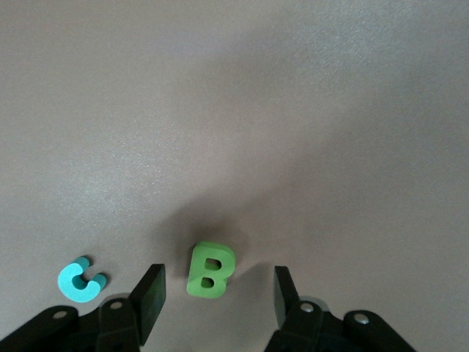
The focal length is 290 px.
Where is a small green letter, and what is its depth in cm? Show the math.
Pixel: (214, 260)
Edges: (207, 298), (216, 243)
Apparent size = √((216 - 207)² + (298 - 243)²) = 56 px
Actual size ≈ 3.3 cm
Distance = focal length · actual size / apparent size = 290 · 3.3 / 56 = 17.1 cm
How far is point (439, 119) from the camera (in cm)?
15.3
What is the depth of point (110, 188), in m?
0.16
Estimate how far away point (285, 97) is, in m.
0.15
